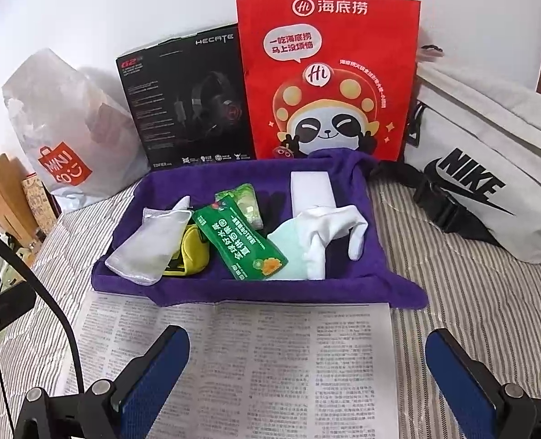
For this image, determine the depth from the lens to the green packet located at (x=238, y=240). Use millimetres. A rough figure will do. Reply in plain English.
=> The green packet located at (x=238, y=240) sits about 309 millimetres away.
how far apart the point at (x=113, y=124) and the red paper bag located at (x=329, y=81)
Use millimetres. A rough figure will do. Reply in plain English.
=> About 362 millimetres apart.
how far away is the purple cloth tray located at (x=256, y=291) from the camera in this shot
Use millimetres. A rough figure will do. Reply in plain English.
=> Roughly 266 millimetres from the viewpoint.
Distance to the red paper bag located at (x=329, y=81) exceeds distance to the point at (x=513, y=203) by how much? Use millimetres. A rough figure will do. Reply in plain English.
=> Looks like 100 millimetres.
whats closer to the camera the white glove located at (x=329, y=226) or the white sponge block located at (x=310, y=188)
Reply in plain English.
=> The closer one is the white glove.
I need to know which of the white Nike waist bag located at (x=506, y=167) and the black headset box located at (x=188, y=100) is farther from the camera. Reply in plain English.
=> That would be the black headset box.
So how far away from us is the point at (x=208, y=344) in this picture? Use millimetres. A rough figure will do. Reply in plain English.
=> The point at (x=208, y=344) sits about 252 millimetres away.
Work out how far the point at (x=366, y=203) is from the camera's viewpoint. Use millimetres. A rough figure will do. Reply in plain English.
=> 321 millimetres, roughly.
